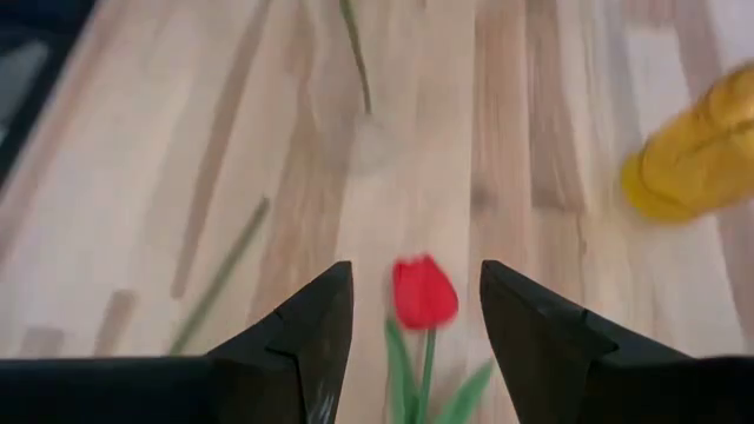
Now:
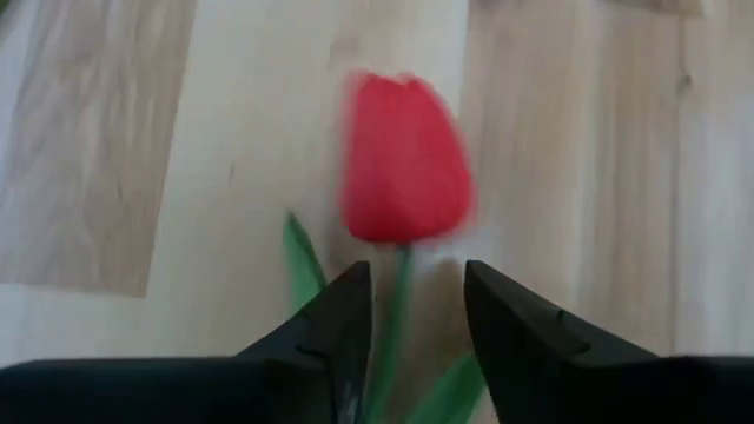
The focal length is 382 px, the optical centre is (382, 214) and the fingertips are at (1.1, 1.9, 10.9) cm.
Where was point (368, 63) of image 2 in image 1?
[420, 245]
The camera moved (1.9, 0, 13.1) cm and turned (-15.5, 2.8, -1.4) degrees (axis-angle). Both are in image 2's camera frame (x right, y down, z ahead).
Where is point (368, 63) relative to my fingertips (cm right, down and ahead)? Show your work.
Same point in image 1: (420, 245)
Lens distortion: small
Corrected for the turn = (420, 245) rotated by (15.5, -2.8, 1.4) degrees = (402, 141)
Shift in y = 141 - 63 = 78 px
Pixels from centre = 141 - 214 = -73 px
Depth = (focal length × move down - pixels from centre × move ahead) / shift = (382 × 0 - (-73) × 13.1) / 78 = (0 - (-956.3)) / 78 = 956.3 / 78 = 12.3 cm
Right of the camera = (x - centre x) × depth / focal length = (368 - 382) × 12.3 / 382 = -0.5 cm
Down from the camera = (y - centre y) × depth / focal length = (63 - 214) × 12.3 / 382 = -4.9 cm
From the fingertips = (right, down, depth) - fingertips = (-0.5, -4.9, 12.3) - (1.1, 1.9, 10.9) = (-1.6, -6.8, 1.4) cm
If I closed now, would that point be between the fingertips? no
